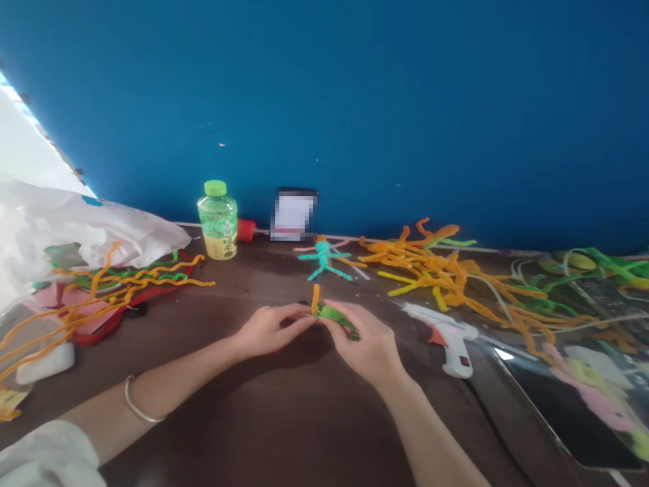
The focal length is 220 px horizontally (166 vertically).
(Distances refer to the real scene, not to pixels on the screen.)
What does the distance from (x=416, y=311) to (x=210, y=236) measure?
15.34 inches

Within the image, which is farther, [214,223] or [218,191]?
[214,223]

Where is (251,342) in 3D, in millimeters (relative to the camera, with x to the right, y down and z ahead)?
(-86, 158, 247)

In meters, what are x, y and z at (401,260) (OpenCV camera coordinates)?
(0.135, 0.041, 0.471)

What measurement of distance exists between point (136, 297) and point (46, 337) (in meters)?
0.122

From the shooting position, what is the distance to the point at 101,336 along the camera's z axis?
235 millimetres

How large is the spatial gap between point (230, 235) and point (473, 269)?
1.715ft

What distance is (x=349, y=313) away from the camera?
276 mm

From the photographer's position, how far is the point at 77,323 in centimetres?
22.6

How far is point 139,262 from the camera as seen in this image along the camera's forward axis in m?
0.312

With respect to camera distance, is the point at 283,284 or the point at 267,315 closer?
the point at 267,315

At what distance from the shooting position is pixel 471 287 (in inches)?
22.17

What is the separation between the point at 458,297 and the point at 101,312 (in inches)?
24.04

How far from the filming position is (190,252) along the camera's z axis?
0.392 m

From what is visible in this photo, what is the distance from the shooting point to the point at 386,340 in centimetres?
26.7

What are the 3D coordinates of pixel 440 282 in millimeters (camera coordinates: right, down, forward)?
(204, 96, 492)

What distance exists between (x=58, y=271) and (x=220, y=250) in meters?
0.261

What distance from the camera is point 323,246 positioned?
1.587ft

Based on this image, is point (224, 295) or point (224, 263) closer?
point (224, 295)

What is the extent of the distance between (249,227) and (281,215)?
0.272 feet

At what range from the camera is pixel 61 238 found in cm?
22.7
